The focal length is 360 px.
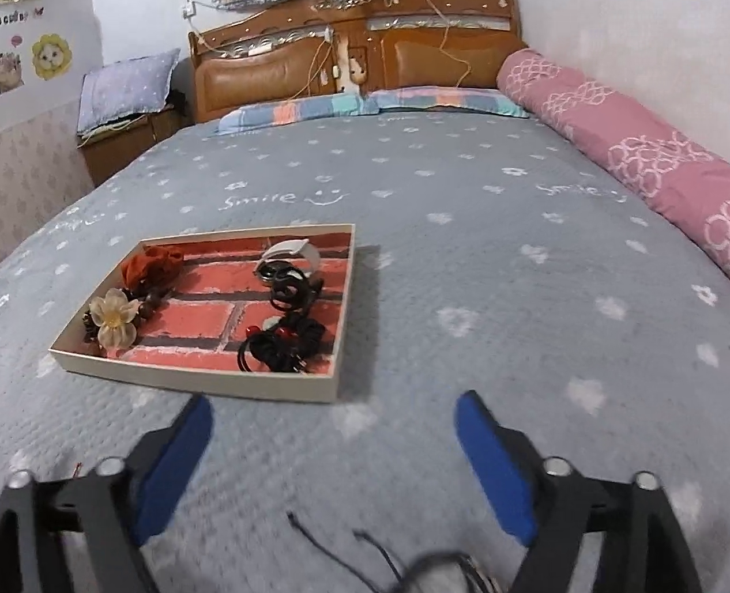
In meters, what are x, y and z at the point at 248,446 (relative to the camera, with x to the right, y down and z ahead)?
(-0.087, 0.114, 0.242)

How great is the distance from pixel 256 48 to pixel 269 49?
0.291 ft

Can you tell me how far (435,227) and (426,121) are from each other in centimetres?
79.8

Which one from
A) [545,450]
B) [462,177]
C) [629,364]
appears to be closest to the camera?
[545,450]

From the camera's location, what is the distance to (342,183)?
663 millimetres

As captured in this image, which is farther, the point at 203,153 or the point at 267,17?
the point at 267,17

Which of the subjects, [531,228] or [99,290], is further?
[531,228]

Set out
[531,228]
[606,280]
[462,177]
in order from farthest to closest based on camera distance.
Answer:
[462,177], [531,228], [606,280]

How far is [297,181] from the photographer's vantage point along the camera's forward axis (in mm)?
695

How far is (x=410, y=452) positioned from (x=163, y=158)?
1303 millimetres

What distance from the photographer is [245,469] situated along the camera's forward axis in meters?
0.226

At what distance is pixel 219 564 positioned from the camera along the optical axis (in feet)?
0.547

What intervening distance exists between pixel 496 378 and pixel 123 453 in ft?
1.048

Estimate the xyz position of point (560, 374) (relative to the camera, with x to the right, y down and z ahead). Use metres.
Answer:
(0.169, 0.066, 0.268)

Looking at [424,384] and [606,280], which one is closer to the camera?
[424,384]

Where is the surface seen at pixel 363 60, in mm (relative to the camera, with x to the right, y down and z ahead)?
(18, -1156, 1466)

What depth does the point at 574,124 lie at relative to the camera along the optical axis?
81.8 cm

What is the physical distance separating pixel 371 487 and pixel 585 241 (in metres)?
0.426

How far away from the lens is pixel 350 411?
10.39 inches

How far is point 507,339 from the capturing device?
308 millimetres

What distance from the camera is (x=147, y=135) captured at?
1.452 meters

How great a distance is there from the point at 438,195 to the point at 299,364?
0.411 meters

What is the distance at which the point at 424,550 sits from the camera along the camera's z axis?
17.5 cm
